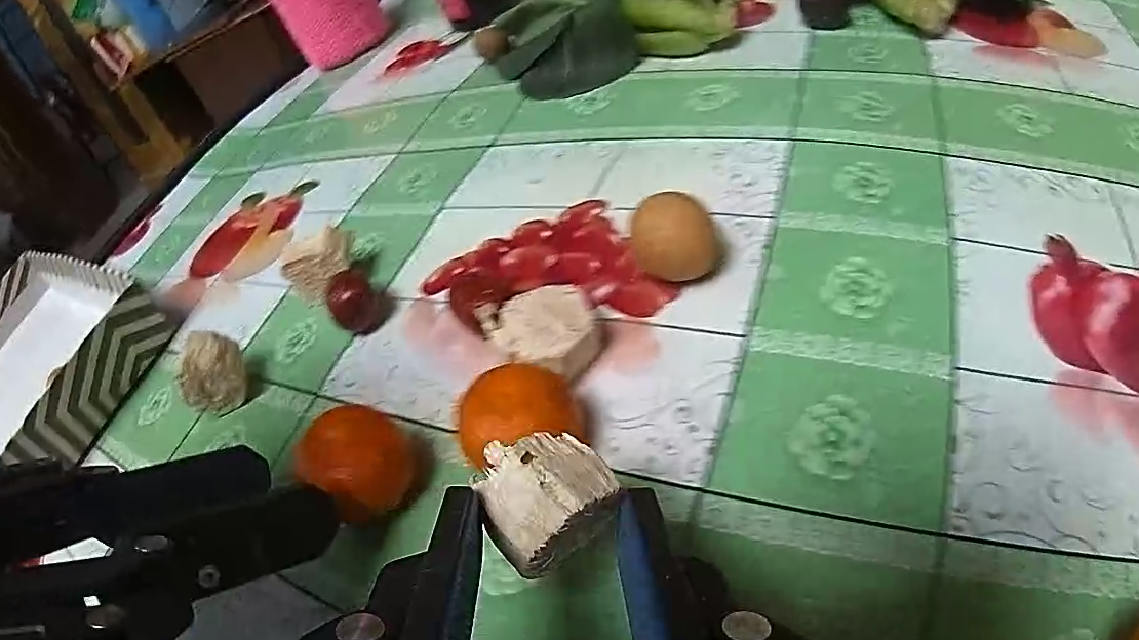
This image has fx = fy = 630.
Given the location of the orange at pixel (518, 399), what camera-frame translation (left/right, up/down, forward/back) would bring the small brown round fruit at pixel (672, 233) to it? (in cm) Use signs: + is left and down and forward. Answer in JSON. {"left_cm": 4.2, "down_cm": 4.5, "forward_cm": -2.2}
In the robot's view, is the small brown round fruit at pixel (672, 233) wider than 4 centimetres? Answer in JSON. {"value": false}
